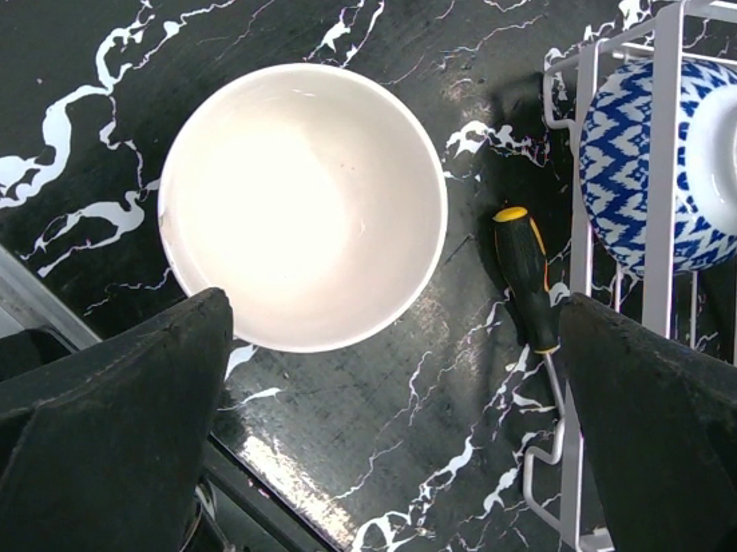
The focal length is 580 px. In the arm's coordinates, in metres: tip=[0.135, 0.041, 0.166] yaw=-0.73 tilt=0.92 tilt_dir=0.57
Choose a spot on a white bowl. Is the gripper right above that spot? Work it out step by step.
White bowl: pixel (305, 210)
Where the gripper would land: (303, 272)
Gap right in the image ≈ 0.002 m
Gap up in the image ≈ 0.030 m
Image right, in the arm's axes = (cos(yaw), sin(yaw)) = (cos(-0.73), sin(-0.73)) = (0.745, -0.667)
Image up, in the arm's axes = (-sin(yaw), cos(yaw)) = (0.667, 0.745)
Move = gap right × image right + gap up × image up = 0.002 × (0.745, -0.667) + 0.030 × (0.667, 0.745) = (0.021, 0.021) m
New position = tip + move = (0.135, 0.041) + (0.021, 0.021) = (0.156, 0.062) m
Length of the move = √(0.021² + 0.021²) = 0.030 m
Lined up (within 0.02 m)? 0.030 ≥ 0.02, so no
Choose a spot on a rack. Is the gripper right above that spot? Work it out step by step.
Rack: pixel (706, 7)
Where the gripper would land: (303, 272)
Gap right in the image ≈ 0.146 m
Gap up in the image ≈ 0.112 m
Image right, in the arm's axes = (cos(yaw), sin(yaw)) = (cos(-0.73), sin(-0.73)) = (0.745, -0.667)
Image up, in the arm's axes = (-sin(yaw), cos(yaw)) = (0.667, 0.745)
Move = gap right × image right + gap up × image up = 0.146 × (0.745, -0.667) + 0.112 × (0.667, 0.745) = (0.183, -0.014) m
New position = tip + move = (0.135, 0.041) + (0.183, -0.014) = (0.318, 0.027) m
Length of the move = √(0.183² + (-0.014)²) = 0.184 m
Lined up (within 0.02 m)? 0.184 ≥ 0.02, so no
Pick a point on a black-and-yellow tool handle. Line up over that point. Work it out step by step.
Black-and-yellow tool handle: pixel (520, 254)
Where the gripper would land: (303, 272)
Gap right in the image ≈ 0.115 m
Gap up in the image ≈ 0.008 m
Image right, in the arm's axes = (cos(yaw), sin(yaw)) = (cos(-0.73), sin(-0.73)) = (0.745, -0.667)
Image up, in the arm's axes = (-sin(yaw), cos(yaw)) = (0.667, 0.745)
Move = gap right × image right + gap up × image up = 0.115 × (0.745, -0.667) + 0.008 × (0.667, 0.745) = (0.091, -0.071) m
New position = tip + move = (0.135, 0.041) + (0.091, -0.071) = (0.226, -0.030) m
Length of the move = √(0.091² + (-0.071)²) = 0.115 m
Lined up to begin with (within 0.02 m)? 0.115 ≥ 0.02, so no
